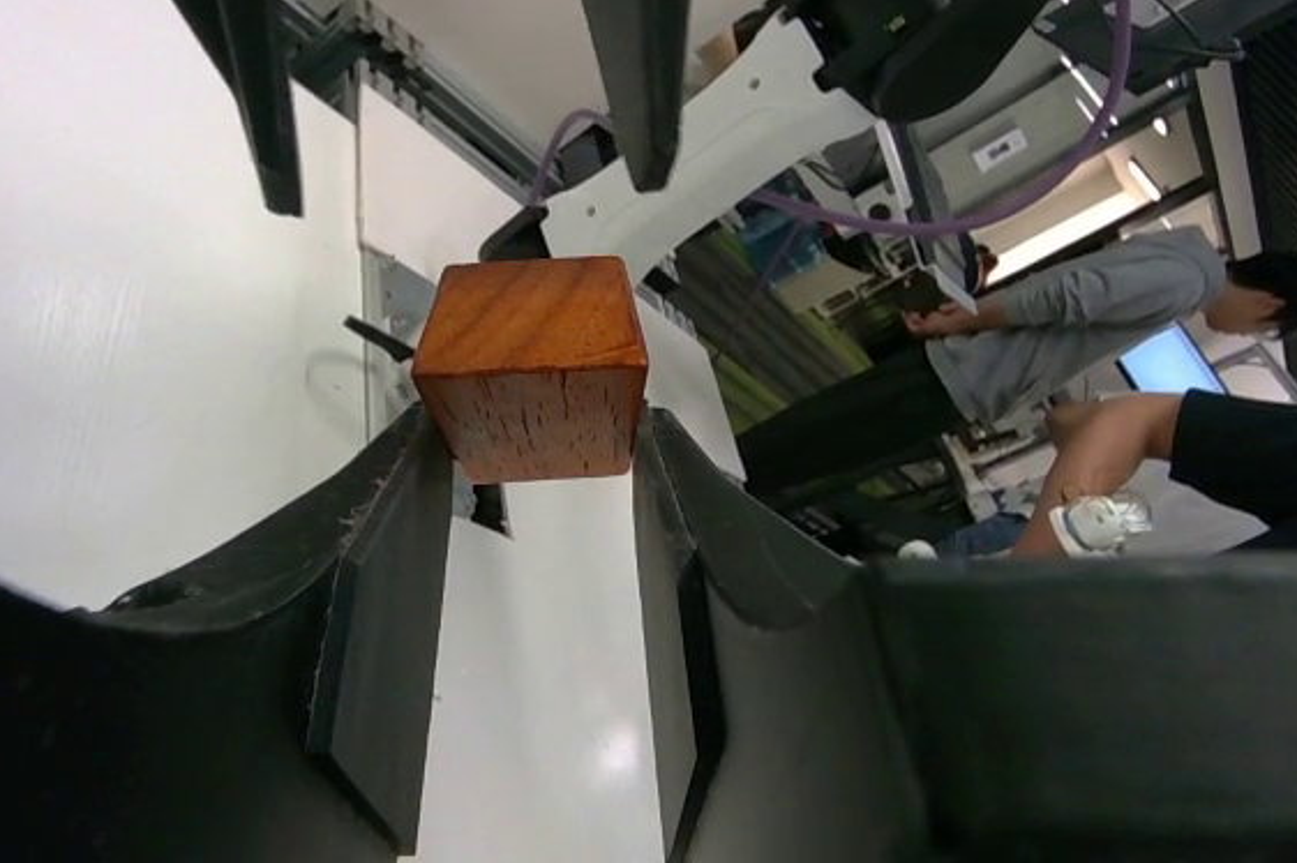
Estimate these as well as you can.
Measured across, the block at pixel (534, 361) comes to 1.2 inches.
The block at pixel (534, 361) appears at a camera distance of 4.8 inches.
